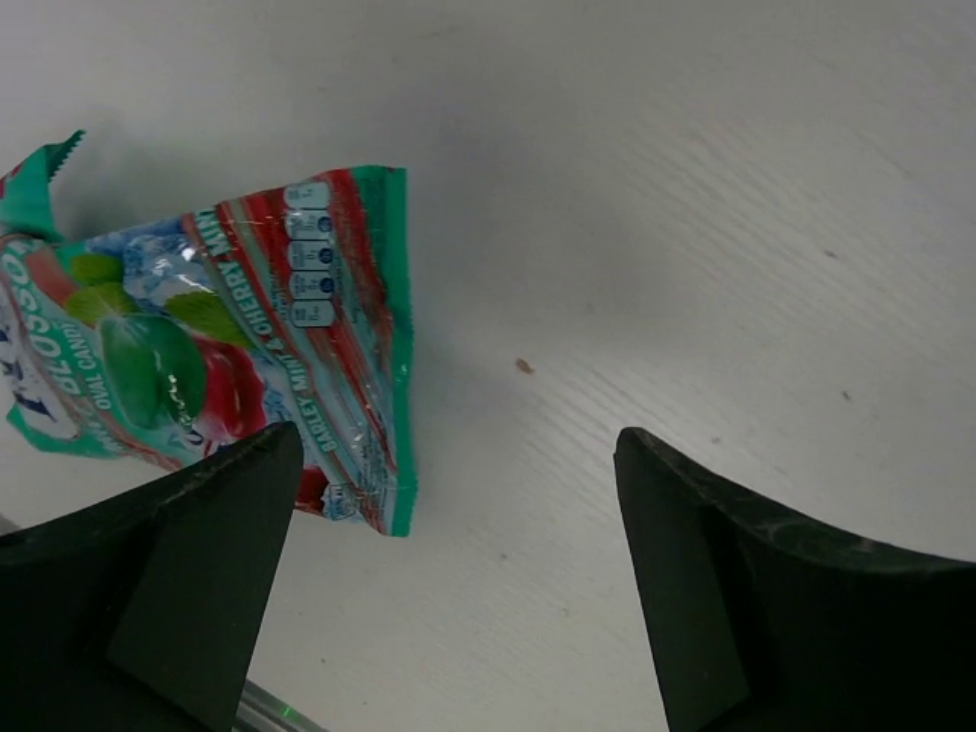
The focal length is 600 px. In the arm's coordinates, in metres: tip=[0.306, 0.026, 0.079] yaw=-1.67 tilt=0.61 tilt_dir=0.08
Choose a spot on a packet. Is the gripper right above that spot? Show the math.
Packet: at (171, 336)
Going straight down, the gripper lands at: (485, 369)
Error right in the image ≈ -0.089 m
Error up in the image ≈ 0.018 m
Image right, in the arm's axes = (cos(yaw), sin(yaw)) = (cos(-1.67), sin(-1.67)) = (-0.099, -0.995)
Image up, in the arm's axes = (-sin(yaw), cos(yaw)) = (0.995, -0.099)
Move = error right · image right + error up · image up = -0.089 · (-0.099, -0.995) + 0.018 · (0.995, -0.099) = (0.027, 0.087) m
Target = tip + move = (0.306, 0.026) + (0.027, 0.087) = (0.333, 0.113) m
Distance to move = √(0.027² + 0.087²) = 0.091 m
Lined up (within 0.02 m)? 0.091 ≥ 0.02, so no
